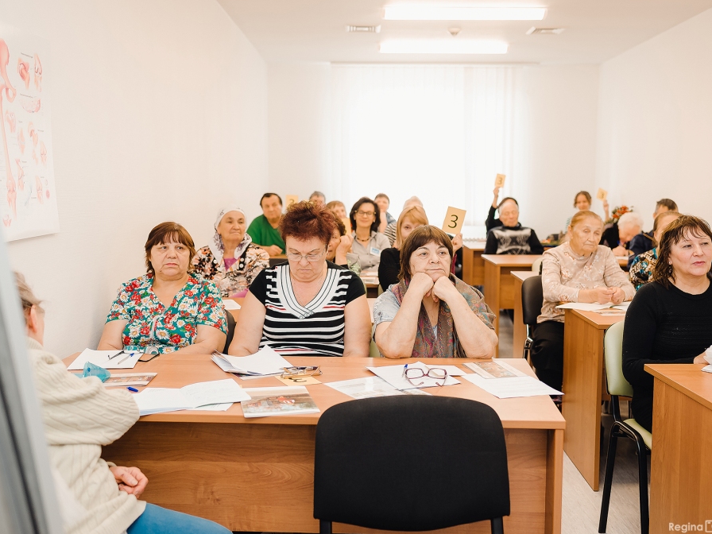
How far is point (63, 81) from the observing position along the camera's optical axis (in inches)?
101

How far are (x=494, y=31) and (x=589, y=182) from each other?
120 inches

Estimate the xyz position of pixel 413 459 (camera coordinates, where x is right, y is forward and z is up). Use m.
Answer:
(0.14, 1.46, -0.47)

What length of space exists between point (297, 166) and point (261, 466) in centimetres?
692

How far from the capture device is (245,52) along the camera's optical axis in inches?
264

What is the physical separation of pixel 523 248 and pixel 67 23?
483 cm

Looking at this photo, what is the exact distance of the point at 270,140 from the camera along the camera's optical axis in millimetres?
8400

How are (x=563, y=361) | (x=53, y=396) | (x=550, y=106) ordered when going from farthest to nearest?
(x=550, y=106), (x=563, y=361), (x=53, y=396)

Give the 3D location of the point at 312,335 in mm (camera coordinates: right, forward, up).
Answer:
(-179, 2506, -285)

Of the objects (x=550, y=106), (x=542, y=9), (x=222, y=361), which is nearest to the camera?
(x=222, y=361)

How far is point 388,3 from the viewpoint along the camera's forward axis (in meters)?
5.48

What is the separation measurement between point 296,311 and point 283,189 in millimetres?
6102

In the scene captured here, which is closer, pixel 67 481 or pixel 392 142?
pixel 67 481

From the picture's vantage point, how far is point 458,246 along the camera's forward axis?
16.2 feet

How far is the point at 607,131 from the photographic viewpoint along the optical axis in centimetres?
814

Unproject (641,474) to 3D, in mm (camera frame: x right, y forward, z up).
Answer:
(1086, 2258, -787)

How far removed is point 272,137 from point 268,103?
46cm

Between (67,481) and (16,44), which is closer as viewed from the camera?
(67,481)

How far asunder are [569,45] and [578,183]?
2.08 meters

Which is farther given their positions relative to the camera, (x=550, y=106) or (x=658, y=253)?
(x=550, y=106)

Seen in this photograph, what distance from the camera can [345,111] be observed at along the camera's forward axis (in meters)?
8.39

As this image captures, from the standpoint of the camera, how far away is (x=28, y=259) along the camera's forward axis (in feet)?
7.53

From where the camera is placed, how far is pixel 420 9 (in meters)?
5.64
